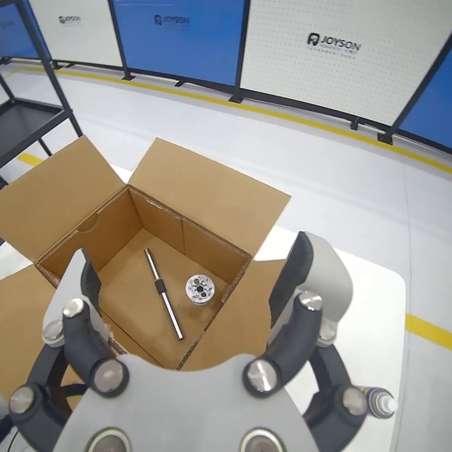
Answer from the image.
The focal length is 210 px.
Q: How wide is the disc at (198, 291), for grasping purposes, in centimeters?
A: 6.0 centimeters
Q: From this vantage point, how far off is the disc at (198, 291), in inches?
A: 16.2 inches
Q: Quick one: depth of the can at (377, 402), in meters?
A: 0.282 meters
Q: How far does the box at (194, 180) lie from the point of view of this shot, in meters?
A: 0.394 meters
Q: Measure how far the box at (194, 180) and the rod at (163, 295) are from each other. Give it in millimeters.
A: 255 millimeters
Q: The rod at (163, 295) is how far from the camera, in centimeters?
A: 45.2 centimeters
